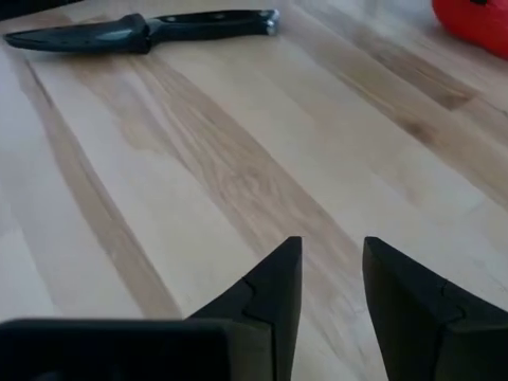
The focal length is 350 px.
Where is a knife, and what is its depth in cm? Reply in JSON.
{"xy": [129, 35], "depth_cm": 25.2}
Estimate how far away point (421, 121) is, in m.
0.24
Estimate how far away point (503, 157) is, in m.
0.23
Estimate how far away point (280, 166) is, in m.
0.21
